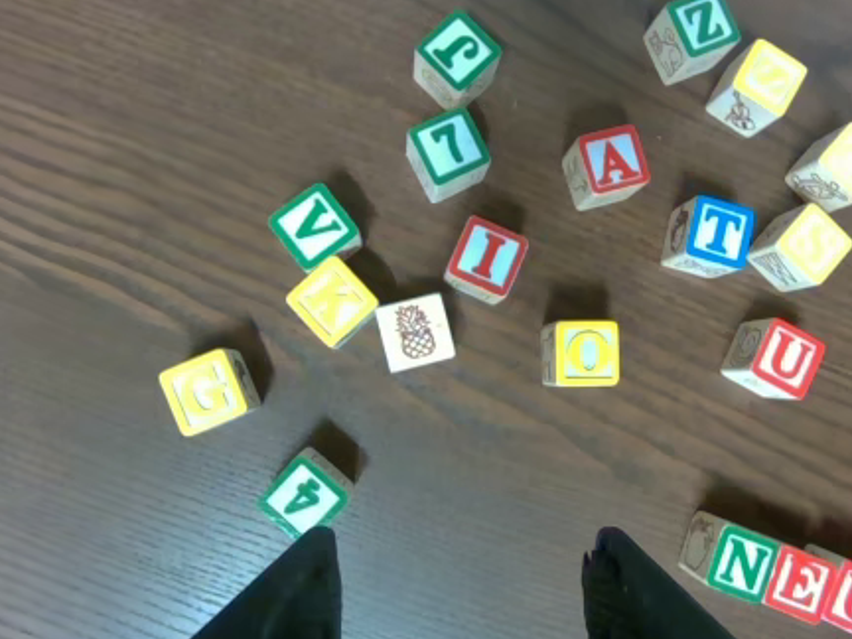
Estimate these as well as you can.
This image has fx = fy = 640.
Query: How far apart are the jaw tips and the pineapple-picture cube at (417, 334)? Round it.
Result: 19 cm
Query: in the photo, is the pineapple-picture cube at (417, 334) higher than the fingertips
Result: yes
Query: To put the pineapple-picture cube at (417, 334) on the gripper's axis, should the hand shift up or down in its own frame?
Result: down
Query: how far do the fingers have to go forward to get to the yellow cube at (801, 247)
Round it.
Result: 22 cm
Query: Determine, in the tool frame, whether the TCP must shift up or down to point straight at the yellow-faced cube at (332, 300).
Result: down
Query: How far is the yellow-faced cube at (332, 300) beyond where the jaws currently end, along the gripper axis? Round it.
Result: 19 cm
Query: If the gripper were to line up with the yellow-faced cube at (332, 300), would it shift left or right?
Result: left
